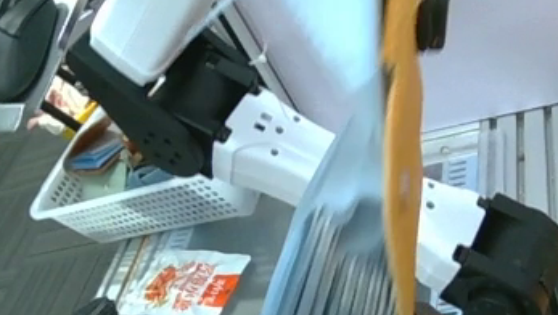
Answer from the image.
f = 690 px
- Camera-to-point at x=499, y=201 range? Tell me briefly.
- 491 mm.
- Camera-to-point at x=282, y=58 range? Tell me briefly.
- 799 mm.
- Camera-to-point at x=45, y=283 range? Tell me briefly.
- 2573 mm.
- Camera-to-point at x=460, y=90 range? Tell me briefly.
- 781 mm.
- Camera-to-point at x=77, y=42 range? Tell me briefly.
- 479 mm.
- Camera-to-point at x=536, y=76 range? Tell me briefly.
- 744 mm.
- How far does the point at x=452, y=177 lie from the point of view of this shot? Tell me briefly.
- That's 751 mm.
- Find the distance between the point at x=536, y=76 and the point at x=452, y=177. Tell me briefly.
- Best guess: 138 mm.
